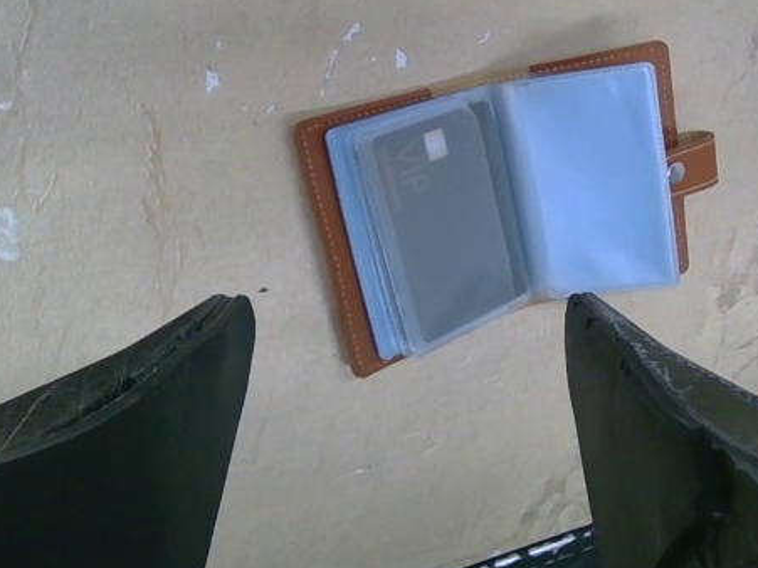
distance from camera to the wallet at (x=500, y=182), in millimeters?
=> 293 millimeters
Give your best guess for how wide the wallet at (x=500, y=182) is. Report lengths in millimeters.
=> 97 millimeters
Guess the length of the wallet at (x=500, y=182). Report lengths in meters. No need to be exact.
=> 0.16 meters
